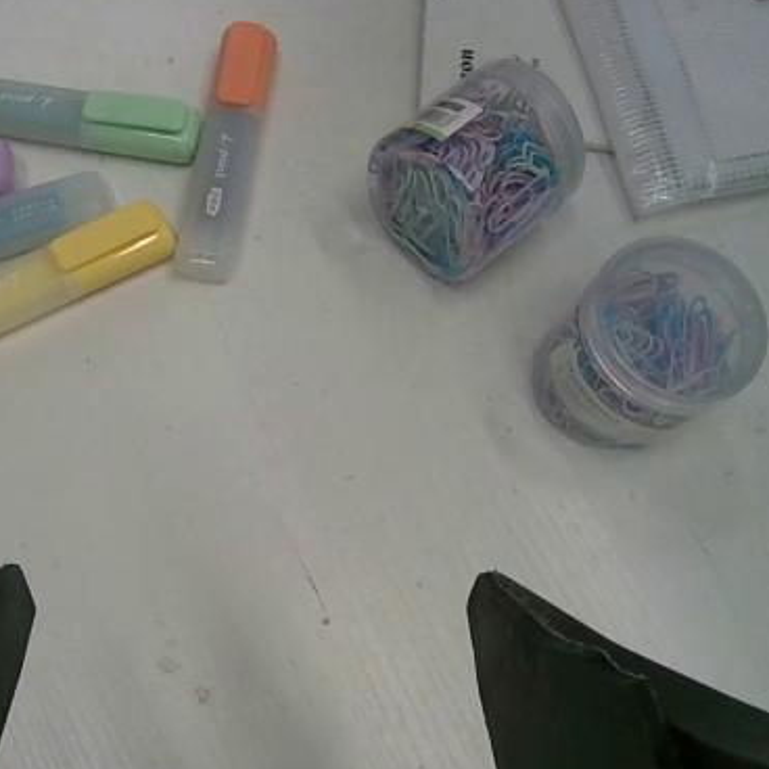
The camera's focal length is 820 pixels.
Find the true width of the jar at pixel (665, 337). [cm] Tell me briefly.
The jar at pixel (665, 337) has a width of 7.4 centimetres.
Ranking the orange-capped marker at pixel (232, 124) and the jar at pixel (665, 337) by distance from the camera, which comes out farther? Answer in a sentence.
Between the orange-capped marker at pixel (232, 124) and the jar at pixel (665, 337), the object deeper in the scene is the orange-capped marker.
